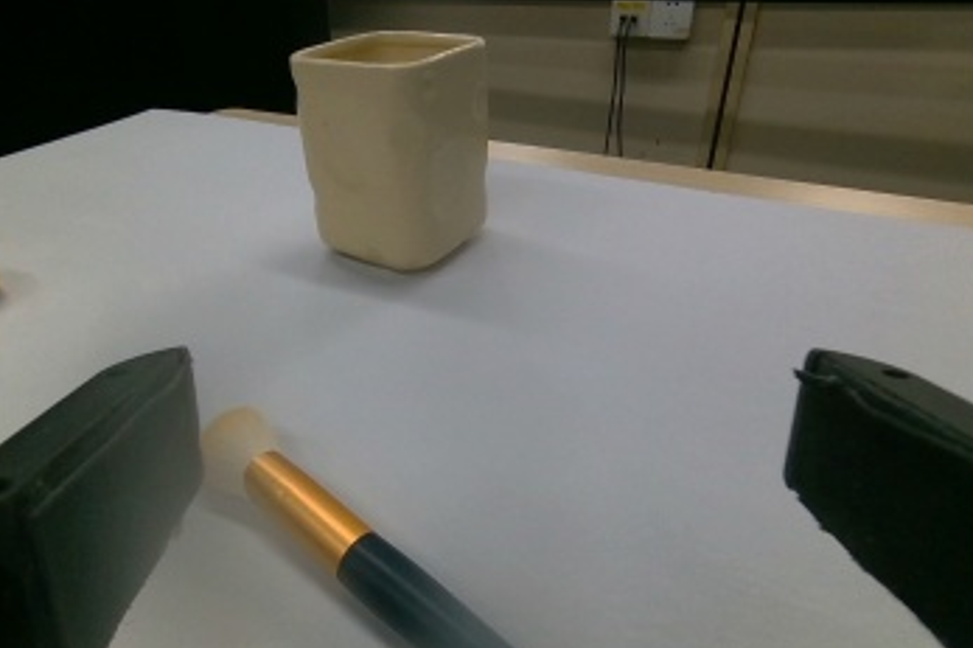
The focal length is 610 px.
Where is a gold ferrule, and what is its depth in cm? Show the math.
Location: (281, 489)
Edge pixels: (287, 523), (320, 488)
Size in the image = √((320 - 287)² + (523 - 488)²) = 48 px
Actual size ≈ 1.4 cm
Depth = focal length × actual size / size in the image = 610 × 1.4 / 48 = 17.8 cm
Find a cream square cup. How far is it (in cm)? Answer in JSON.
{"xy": [391, 82], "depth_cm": 27.0}
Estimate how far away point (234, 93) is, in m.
1.221
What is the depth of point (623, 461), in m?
0.212
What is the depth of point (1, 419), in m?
0.250
